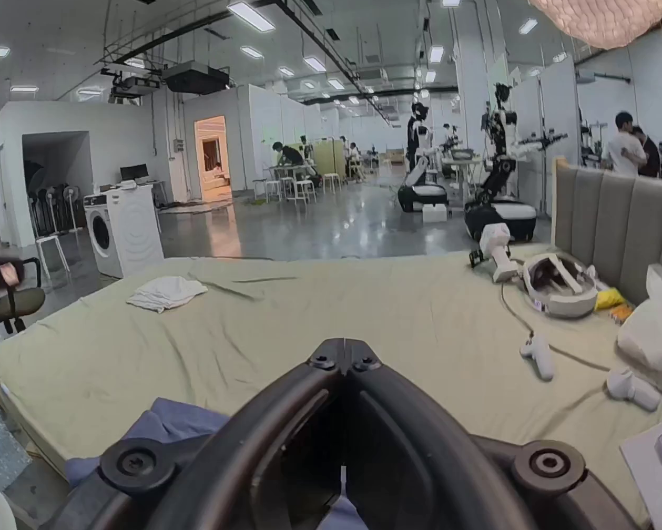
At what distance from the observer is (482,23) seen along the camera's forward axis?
4.180 meters

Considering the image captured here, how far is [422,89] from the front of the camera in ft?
20.385

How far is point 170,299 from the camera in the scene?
96.8cm

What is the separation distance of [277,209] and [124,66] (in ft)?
16.793

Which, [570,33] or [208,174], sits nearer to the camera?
[570,33]

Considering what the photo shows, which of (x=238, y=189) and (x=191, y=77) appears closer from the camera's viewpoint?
(x=191, y=77)

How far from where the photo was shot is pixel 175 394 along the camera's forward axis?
1.858ft

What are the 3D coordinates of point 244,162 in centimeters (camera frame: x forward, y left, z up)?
(703.9, 221.7, 253.3)

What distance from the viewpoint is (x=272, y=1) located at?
137.13 inches

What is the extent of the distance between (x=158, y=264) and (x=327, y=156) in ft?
19.917

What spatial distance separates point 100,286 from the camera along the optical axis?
2.370 metres

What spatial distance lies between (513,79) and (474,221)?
107.62 inches

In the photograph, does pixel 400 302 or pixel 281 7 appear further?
pixel 281 7

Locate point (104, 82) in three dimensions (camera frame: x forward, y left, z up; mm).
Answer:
(5237, 6015, 4310)

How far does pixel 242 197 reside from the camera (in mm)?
7206

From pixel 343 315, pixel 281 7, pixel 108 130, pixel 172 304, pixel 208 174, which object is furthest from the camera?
pixel 208 174

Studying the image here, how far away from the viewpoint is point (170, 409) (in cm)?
51.8

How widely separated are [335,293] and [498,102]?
101.37 inches

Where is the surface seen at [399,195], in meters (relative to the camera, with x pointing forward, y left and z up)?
(4.200, -1.010, 0.997)

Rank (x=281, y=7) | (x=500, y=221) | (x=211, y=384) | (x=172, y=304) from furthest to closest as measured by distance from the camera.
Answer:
(x=281, y=7) → (x=500, y=221) → (x=172, y=304) → (x=211, y=384)

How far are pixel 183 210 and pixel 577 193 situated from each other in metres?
7.129

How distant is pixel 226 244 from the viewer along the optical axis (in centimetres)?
359.5

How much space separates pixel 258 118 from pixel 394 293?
7.123 metres
